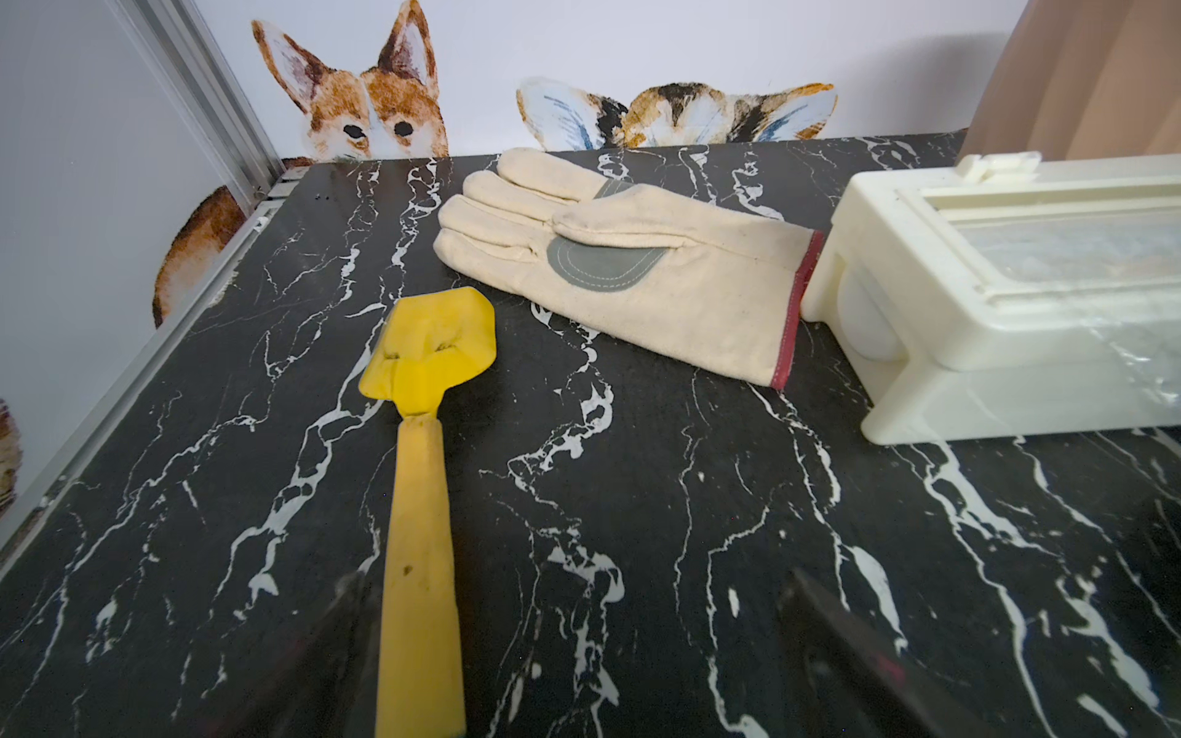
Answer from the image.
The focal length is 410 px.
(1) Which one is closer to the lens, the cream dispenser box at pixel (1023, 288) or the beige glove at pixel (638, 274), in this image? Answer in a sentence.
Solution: The closer one is the cream dispenser box.
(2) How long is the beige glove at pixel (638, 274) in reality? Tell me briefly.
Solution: Best guess, 23.1 cm.
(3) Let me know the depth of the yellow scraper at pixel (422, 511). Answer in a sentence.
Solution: The depth is 14.6 cm.
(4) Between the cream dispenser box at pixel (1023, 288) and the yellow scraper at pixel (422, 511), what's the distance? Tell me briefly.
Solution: roughly 21.2 cm
